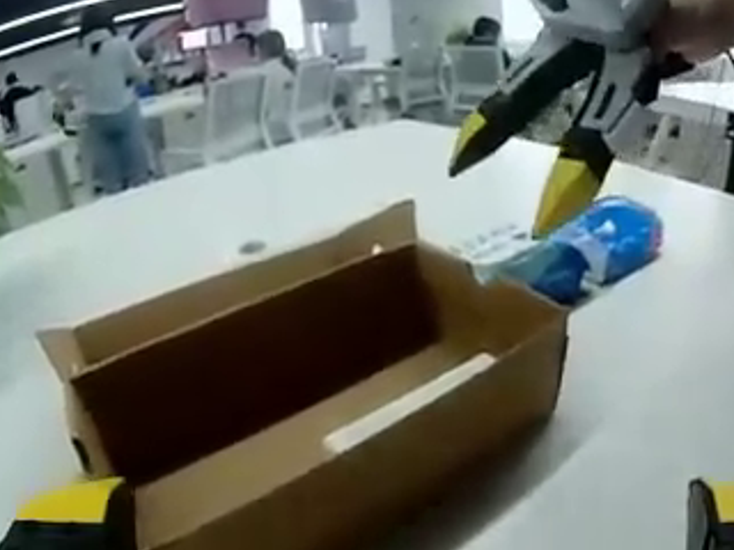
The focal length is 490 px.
1. Which of these two is further from the camera: the point at (407, 454), the point at (205, 365)?
the point at (205, 365)
2. Pick the nearer of the point at (508, 530) and the point at (108, 79).
the point at (508, 530)
3. How far is the point at (147, 175) from the point at (108, 79)? Report lengths in inches. Roughly is fine. Spell it out.
twenty-six inches
